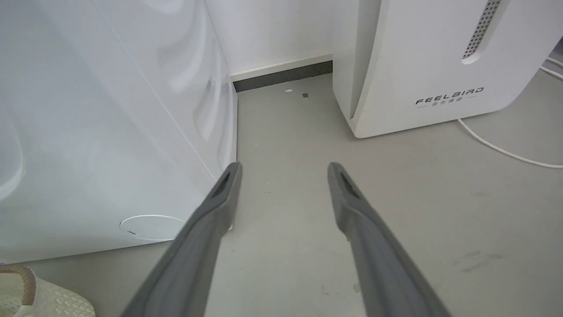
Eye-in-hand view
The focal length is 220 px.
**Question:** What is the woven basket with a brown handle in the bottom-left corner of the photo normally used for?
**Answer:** Holding or carrying things

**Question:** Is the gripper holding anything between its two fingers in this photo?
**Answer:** No, nothing

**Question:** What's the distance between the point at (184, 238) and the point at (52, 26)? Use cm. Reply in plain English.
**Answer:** I get 17.7 centimeters.

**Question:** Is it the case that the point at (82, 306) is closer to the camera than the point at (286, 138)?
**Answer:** yes

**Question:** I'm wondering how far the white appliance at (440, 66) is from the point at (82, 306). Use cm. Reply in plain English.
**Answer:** ~74.5 centimeters

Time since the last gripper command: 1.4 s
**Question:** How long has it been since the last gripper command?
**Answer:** 1.4 s

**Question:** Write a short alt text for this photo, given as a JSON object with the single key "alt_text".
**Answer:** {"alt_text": "Two dark gripper fingers above a grey floor, with white appliances on either side"}

